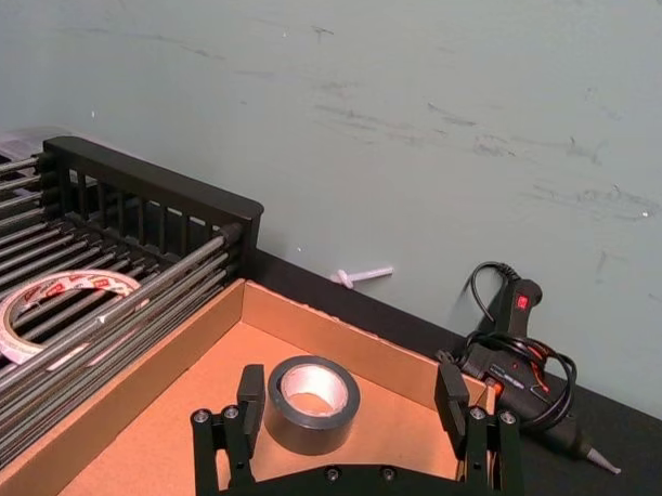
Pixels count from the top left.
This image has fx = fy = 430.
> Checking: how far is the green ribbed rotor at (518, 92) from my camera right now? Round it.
No green ribbed rotor in view, so I can't say.
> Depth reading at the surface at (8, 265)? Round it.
From the viewpoint of this photo, the surface at (8, 265) is 0.34 metres away.
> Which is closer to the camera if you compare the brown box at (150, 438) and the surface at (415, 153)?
Between the brown box at (150, 438) and the surface at (415, 153), the one closer to the camera is the brown box at (150, 438).
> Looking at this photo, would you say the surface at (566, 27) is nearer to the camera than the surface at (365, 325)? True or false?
true
